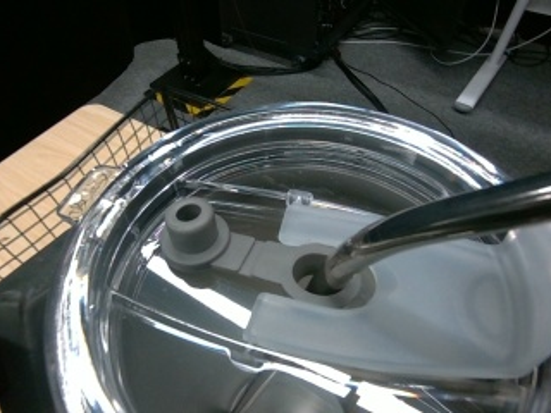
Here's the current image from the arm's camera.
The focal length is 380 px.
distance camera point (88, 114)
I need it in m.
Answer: 0.51 metres
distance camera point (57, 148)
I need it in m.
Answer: 0.47 metres
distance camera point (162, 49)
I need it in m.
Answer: 1.69 metres
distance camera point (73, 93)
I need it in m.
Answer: 1.19 metres
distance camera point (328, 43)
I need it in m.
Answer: 1.60 metres
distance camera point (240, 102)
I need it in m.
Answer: 1.50 metres
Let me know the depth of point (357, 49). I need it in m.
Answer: 1.74 metres
